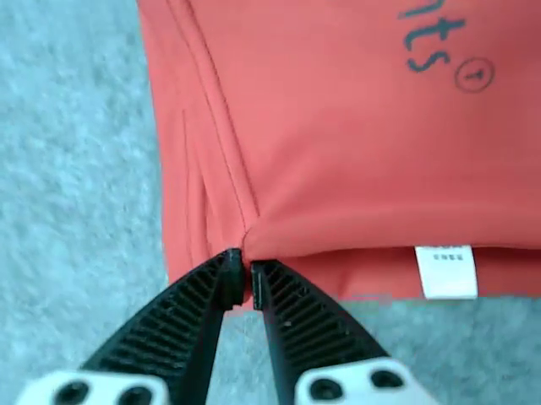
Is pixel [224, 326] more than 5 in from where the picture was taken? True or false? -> true
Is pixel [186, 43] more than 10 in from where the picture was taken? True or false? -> false
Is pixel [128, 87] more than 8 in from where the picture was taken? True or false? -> false
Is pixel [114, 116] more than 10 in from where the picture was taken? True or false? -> false
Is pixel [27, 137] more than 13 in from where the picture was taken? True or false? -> false
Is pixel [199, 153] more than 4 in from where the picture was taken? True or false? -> true
